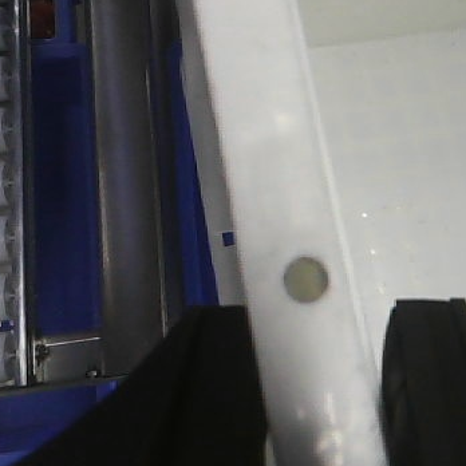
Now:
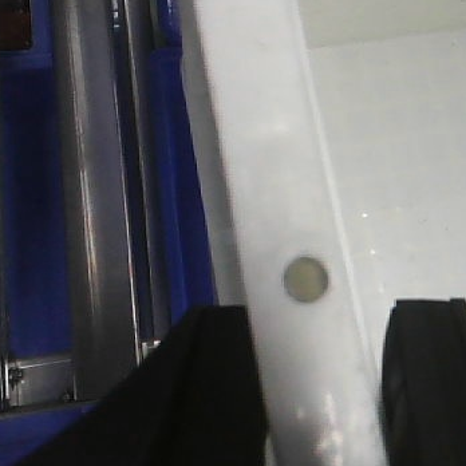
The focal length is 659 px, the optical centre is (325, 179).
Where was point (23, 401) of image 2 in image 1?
[49, 377]
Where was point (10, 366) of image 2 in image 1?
[36, 343]
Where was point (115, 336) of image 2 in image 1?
[142, 316]
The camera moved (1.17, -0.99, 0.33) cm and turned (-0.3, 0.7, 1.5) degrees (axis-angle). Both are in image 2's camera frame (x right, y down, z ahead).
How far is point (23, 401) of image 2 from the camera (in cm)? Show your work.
In image 1: (49, 377)
Lens distortion: small
Corrected for the turn = (49, 377) rotated by (0.3, -0.7, -1.5) degrees = (45, 382)
Parallax in x = 45 − 23 = 22 px
Pixels from centre = 45 − 325 = -280 px
Depth = (focal length × move right − pixels from centre × move ahead) / parallax = (659 × 1.17 − (-280) × 0.33) / 22 = (771.03 − (-92.4)) / 22 = 863.43 / 22 = 39.2 cm
